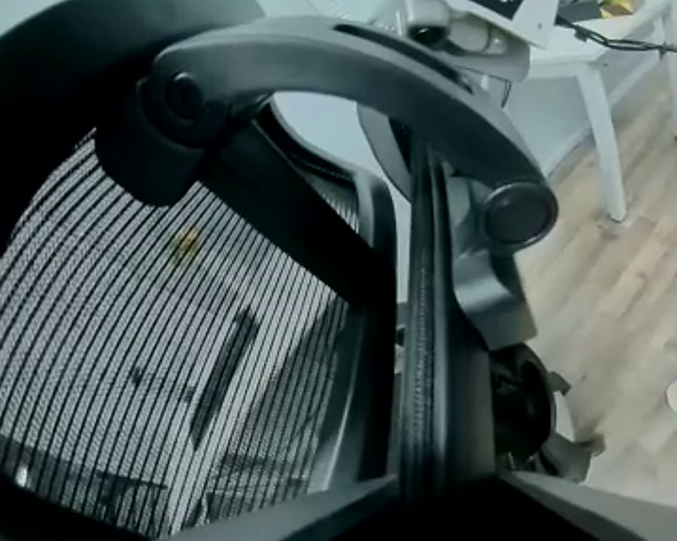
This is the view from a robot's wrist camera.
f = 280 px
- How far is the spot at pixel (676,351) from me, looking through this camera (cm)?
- 45.6 centimeters.
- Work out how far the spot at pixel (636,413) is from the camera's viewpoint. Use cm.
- Roughly 47.1 centimeters from the viewpoint.
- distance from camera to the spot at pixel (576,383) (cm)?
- 67.8 centimeters or so.
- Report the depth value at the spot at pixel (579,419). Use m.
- 0.606 meters or so.
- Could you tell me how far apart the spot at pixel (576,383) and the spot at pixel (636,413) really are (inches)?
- They're about 9.2 inches apart.
